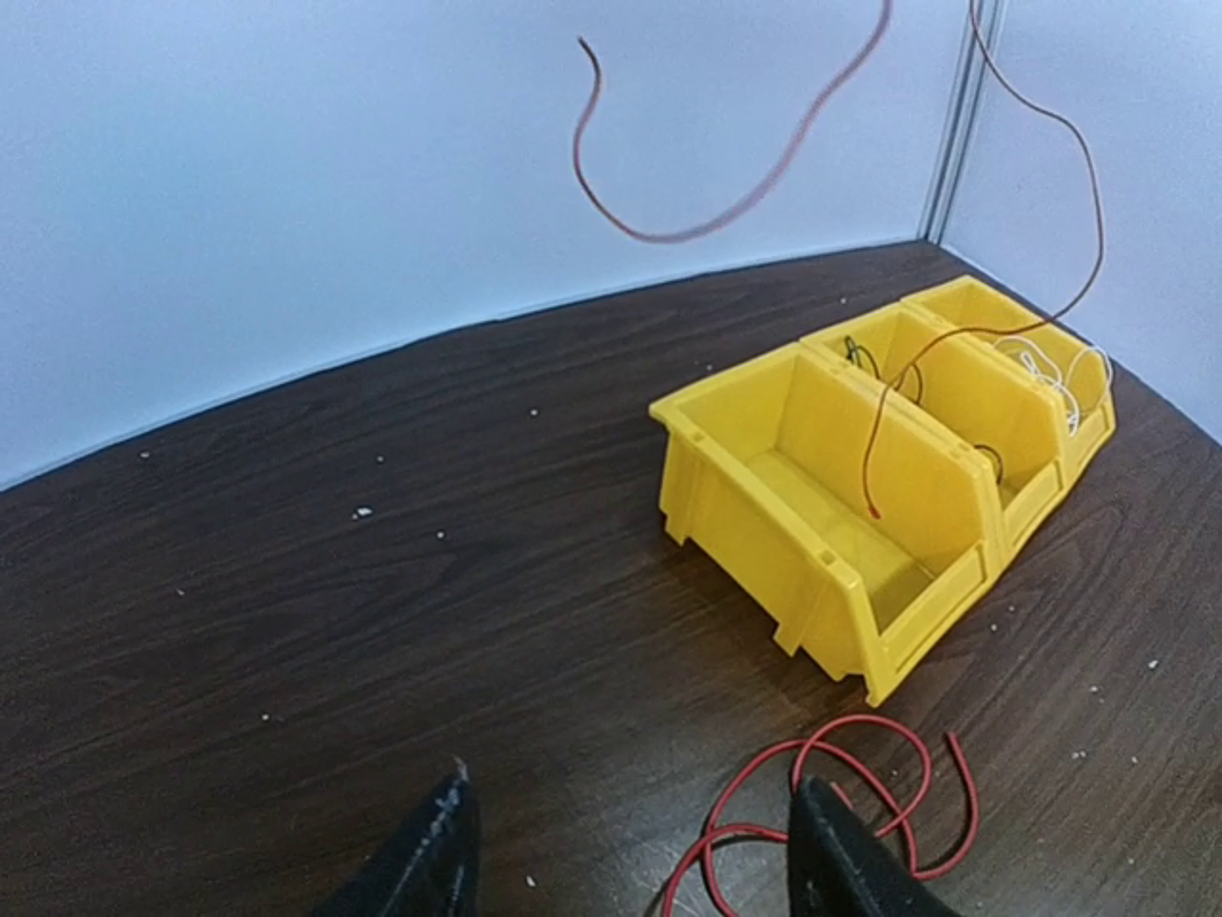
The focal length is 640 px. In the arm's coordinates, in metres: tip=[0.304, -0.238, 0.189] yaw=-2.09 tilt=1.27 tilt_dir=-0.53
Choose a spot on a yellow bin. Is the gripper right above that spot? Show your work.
Yellow bin: at (978, 457)
Spot straight below the gripper: below the picture
Offset right in the picture ~ 0.187 m
Offset up in the picture ~ 0.206 m
Picture right, in the arm's axes = (cos(yaw), sin(yaw)) = (cos(-2.09), sin(-2.09)) = (-0.496, -0.868)
Picture up, in the arm's axes = (-sin(yaw), cos(yaw)) = (0.868, -0.496)
Move = offset right * picture right + offset up * picture up = 0.187 * (-0.496, -0.868) + 0.206 * (0.868, -0.496) = (0.086, -0.264) m
Goal = tip + move = (0.304, -0.238) + (0.086, -0.264) = (0.390, -0.502) m
Length of the move = sqrt(0.086**2 + (-0.264)**2) = 0.278 m
Lined up (within 0.02 m)? 0.278 >= 0.02, so no
